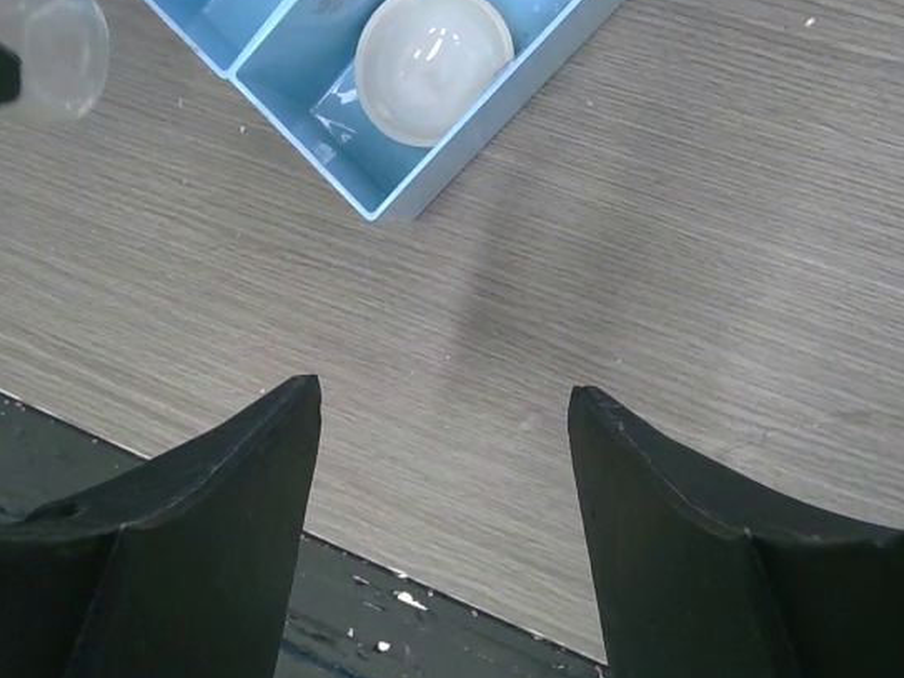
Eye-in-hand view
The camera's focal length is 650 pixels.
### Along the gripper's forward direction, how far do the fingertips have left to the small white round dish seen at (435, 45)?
Estimated 7 inches.

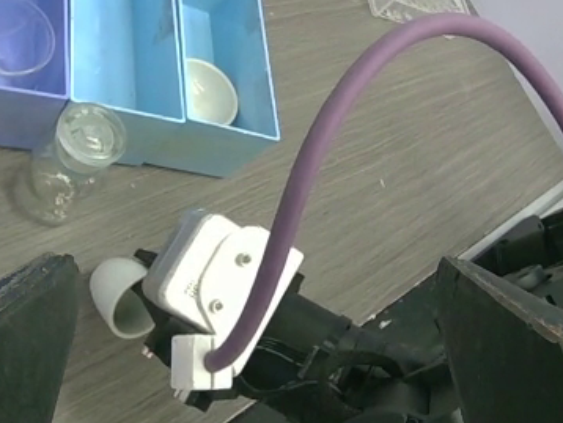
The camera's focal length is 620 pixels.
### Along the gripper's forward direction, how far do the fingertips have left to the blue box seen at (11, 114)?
Estimated 7 inches.

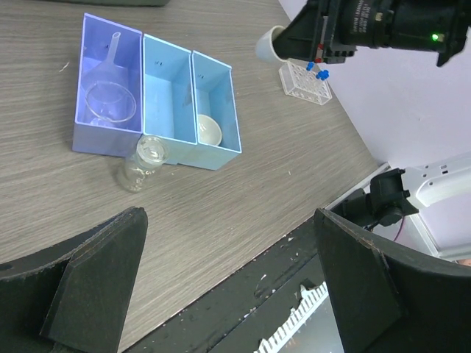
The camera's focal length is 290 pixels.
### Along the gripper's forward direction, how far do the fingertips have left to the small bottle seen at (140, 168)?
Estimated 6 inches.

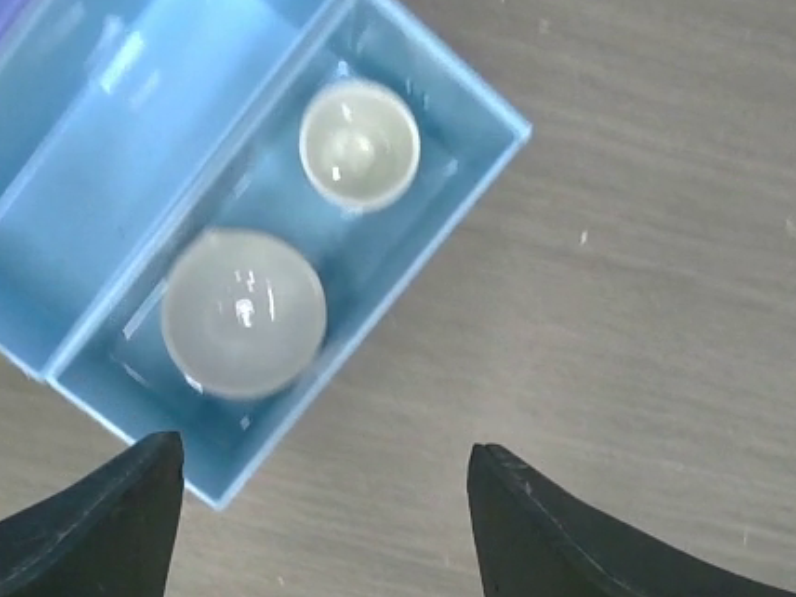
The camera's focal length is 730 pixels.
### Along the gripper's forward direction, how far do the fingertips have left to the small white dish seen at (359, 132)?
Estimated 6 inches.

